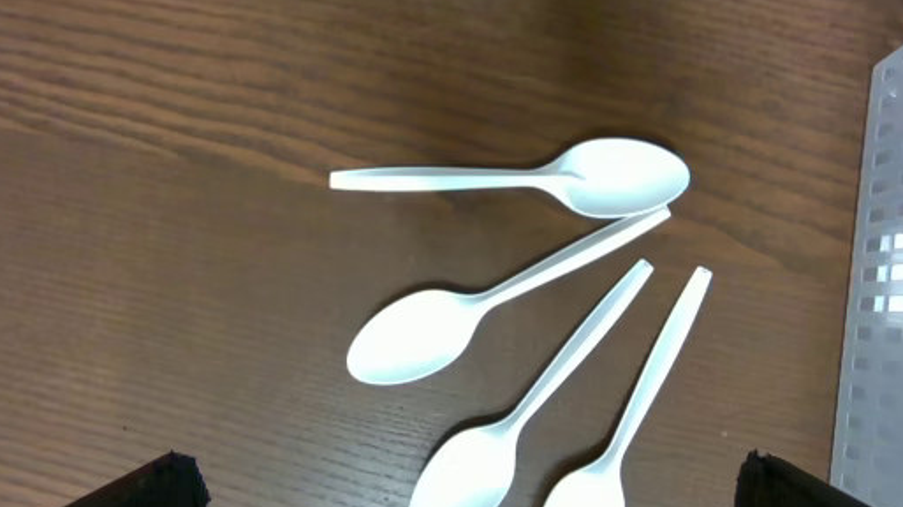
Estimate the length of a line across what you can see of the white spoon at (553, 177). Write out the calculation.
Real span ≈ 17.1 cm
Edges: (330, 177), (689, 177)
Span in the image = 689 - 330 = 359 px
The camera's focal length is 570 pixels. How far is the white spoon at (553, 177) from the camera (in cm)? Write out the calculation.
Depth = focal length × real span / span in the image = 570 × 17.1 / 359 = 27.2 cm
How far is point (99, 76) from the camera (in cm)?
28.3
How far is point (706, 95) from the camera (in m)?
0.278
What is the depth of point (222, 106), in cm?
28.2
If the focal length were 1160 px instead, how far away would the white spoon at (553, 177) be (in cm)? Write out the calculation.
Depth = focal length × real span / span in the image = 1160 × 17.1 / 359 = 55.3 cm
